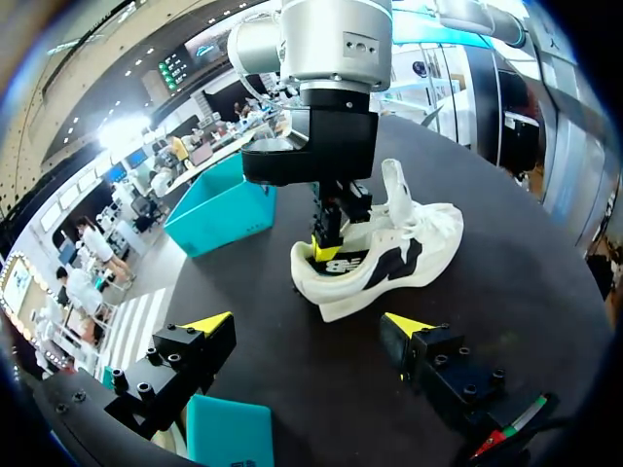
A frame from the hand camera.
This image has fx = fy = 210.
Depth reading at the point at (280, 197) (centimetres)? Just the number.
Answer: 61
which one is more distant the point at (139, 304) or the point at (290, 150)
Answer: point at (139, 304)
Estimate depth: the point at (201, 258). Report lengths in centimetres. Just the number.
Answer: 54
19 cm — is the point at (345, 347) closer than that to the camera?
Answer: No.
